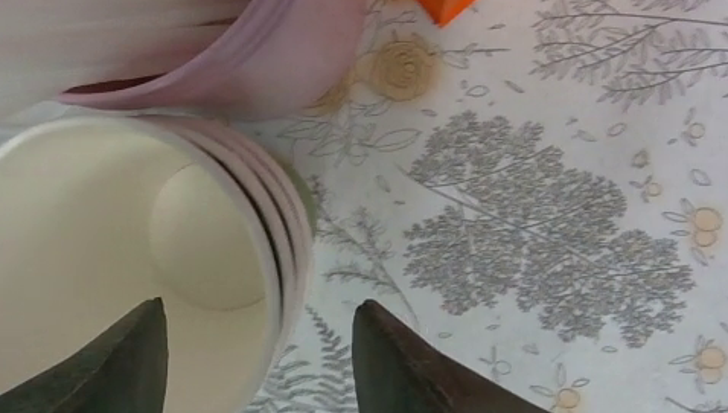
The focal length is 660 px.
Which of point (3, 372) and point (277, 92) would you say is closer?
point (3, 372)

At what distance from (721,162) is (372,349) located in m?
0.230

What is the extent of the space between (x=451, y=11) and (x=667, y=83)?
9.7cm

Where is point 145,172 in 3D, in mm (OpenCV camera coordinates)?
(-79, -12, 230)

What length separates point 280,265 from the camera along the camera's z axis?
177 mm

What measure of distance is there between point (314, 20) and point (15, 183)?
0.099 m

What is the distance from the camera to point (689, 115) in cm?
29.6

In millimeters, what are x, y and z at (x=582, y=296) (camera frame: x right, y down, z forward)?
(94, 40, 306)

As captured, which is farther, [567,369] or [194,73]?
[567,369]

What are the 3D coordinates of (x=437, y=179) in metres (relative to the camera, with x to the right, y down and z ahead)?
(0.031, -0.012, 0.306)

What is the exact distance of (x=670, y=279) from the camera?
0.303 m

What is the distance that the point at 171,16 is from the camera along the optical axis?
18.0 cm

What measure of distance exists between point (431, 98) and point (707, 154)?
11.5 cm

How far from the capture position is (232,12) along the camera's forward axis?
0.205 meters

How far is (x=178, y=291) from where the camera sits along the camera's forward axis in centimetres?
26.0

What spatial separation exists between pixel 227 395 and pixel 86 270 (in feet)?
0.242

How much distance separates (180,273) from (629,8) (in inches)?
8.46

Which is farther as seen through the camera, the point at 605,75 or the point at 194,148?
the point at 605,75

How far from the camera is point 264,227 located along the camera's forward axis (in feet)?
0.558

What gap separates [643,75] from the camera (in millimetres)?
296

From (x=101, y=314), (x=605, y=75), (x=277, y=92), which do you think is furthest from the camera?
(x=605, y=75)

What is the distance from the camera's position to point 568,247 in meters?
0.305

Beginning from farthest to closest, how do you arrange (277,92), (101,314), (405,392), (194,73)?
(277,92)
(101,314)
(194,73)
(405,392)
